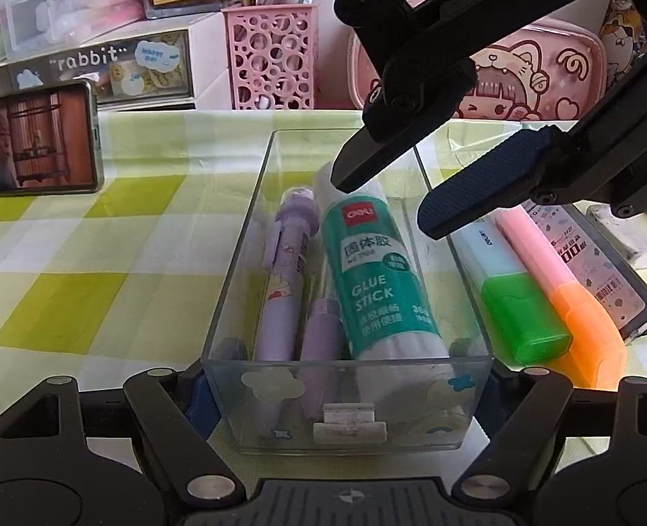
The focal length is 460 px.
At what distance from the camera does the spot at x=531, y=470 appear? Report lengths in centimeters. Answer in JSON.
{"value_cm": 6.2}
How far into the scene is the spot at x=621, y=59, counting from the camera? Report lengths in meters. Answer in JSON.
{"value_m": 0.326}
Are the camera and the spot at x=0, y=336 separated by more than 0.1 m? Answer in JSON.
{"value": true}
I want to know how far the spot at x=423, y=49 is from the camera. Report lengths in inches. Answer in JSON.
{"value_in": 3.5}
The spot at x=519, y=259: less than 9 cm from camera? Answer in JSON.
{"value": false}
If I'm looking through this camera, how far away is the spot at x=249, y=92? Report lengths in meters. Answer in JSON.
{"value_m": 0.367}
